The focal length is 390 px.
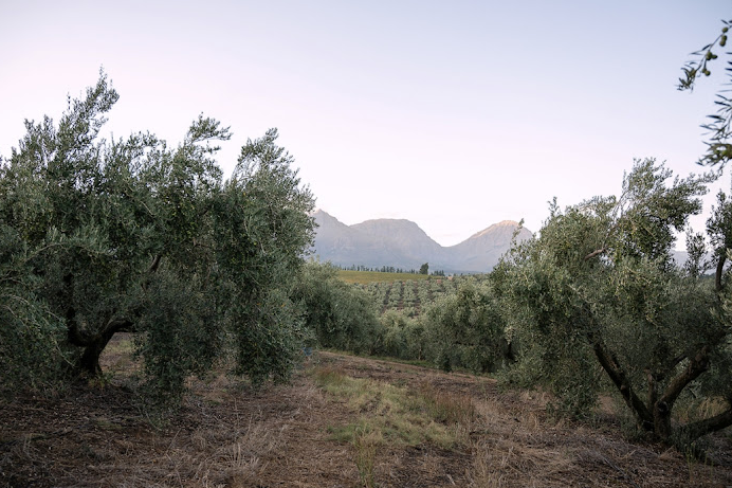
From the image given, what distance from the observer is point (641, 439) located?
12.7 metres

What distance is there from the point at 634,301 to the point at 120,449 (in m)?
13.5

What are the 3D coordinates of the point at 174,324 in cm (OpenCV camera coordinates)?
(-483, 202, 979)

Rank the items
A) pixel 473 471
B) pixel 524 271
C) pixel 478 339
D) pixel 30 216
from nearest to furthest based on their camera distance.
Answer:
pixel 30 216 < pixel 473 471 < pixel 524 271 < pixel 478 339

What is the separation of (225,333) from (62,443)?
409 cm

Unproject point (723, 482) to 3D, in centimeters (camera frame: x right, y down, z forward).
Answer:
(906, 604, 991)

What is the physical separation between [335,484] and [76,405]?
7904 millimetres

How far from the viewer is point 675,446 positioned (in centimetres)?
1193

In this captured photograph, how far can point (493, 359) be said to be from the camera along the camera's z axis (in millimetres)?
31286

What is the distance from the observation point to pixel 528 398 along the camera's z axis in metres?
20.3

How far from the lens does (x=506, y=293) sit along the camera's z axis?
12605 mm

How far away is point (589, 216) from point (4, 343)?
1527 centimetres

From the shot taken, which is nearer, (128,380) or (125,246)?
(125,246)

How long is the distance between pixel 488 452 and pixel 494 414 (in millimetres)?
4702

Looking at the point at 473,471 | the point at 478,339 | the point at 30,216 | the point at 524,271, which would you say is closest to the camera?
the point at 30,216

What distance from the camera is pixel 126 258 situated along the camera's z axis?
8741 millimetres

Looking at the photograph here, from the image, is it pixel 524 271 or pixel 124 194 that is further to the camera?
pixel 524 271

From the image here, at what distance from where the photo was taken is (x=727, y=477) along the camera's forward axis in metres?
10.2

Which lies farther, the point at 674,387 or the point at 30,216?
the point at 674,387

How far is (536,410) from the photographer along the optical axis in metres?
17.2

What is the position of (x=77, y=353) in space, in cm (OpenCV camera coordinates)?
(-874, 330, 1180)

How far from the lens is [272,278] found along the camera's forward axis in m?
9.47

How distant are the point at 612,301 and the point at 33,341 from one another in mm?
13674
